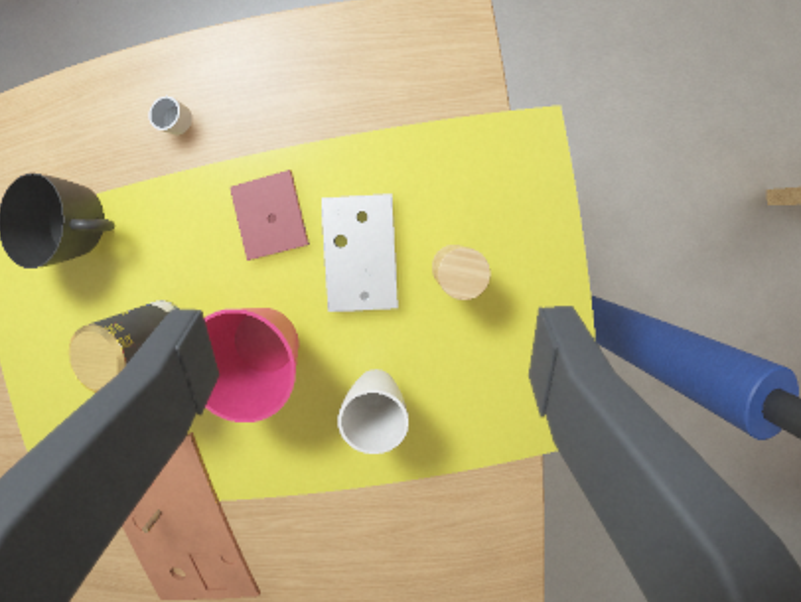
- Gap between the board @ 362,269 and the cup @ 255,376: 35 mm
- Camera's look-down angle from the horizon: 81°
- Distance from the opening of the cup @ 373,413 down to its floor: 80 mm
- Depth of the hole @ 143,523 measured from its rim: 3 mm
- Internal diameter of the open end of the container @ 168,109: 28 mm
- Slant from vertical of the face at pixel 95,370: 90°
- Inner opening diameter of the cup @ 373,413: 49 mm
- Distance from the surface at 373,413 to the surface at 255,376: 114 mm
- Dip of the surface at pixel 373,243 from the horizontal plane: 0°
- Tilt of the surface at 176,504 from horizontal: 0°
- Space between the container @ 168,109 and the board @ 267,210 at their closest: 74 mm
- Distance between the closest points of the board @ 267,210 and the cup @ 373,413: 125 mm
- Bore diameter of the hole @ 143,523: 27 mm
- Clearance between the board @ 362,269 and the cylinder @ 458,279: 32 mm
